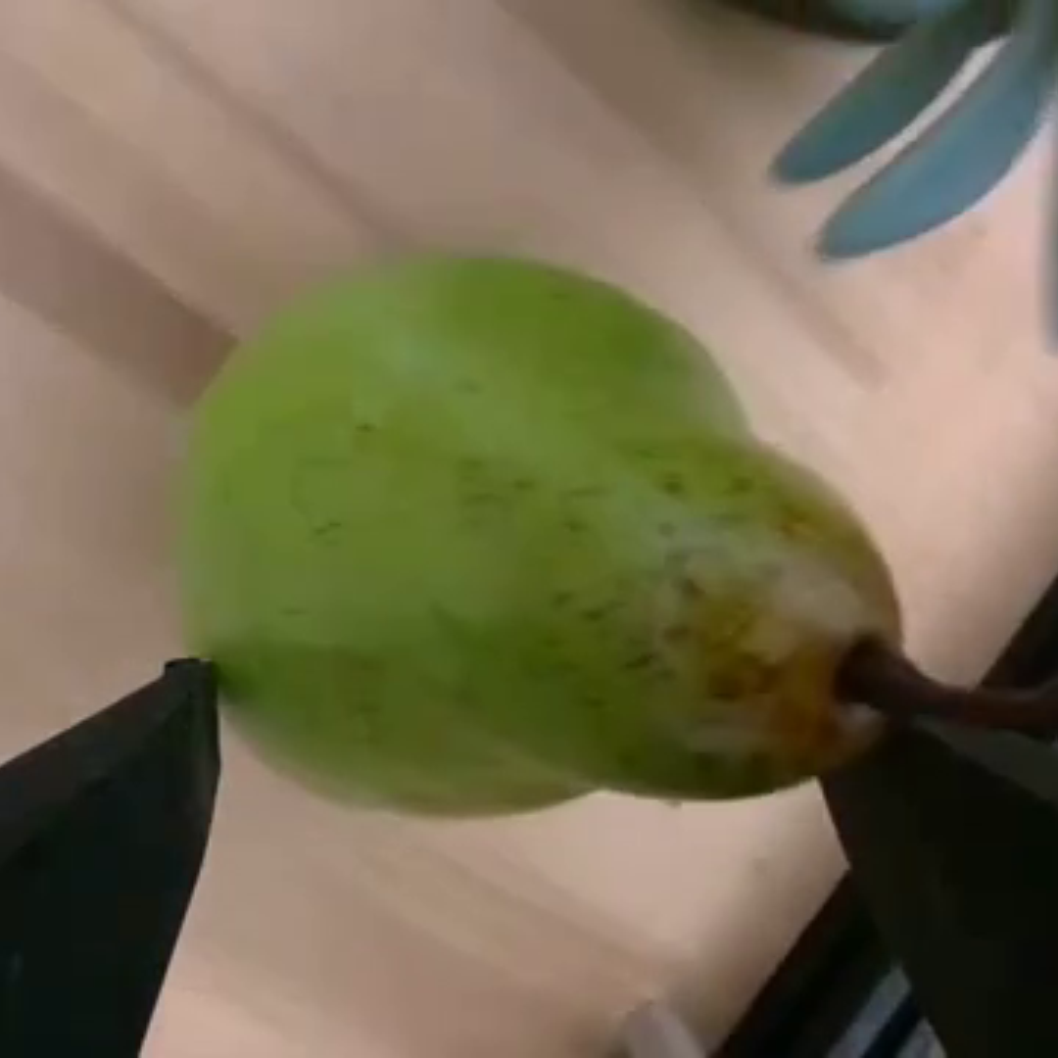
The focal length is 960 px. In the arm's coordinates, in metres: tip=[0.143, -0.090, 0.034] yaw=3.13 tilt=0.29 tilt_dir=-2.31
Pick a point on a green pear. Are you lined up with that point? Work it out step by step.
Green pear: at (506, 545)
Where the gripper would land: (532, 697)
Gap right in the image ~ -0.008 m
Gap up in the image ~ 0.021 m
Image right, in the arm's axes = (cos(yaw), sin(yaw)) = (cos(3.13), sin(3.13)) = (-1.000, 0.012)
Image up, in the arm's axes = (-sin(yaw), cos(yaw)) = (-0.012, -1.000)
Move = gap right * image right + gap up * image up = -0.008 * (-1.000, 0.012) + 0.021 * (-0.012, -1.000) = (0.008, -0.021) m
New position = tip + move = (0.143, -0.090) + (0.008, -0.021) = (0.151, -0.111) m
Length of the move = sqrt(0.008**2 + (-0.021)**2) = 0.022 m
Lined up (within 0.02 m)? 0.022 >= 0.02, so no
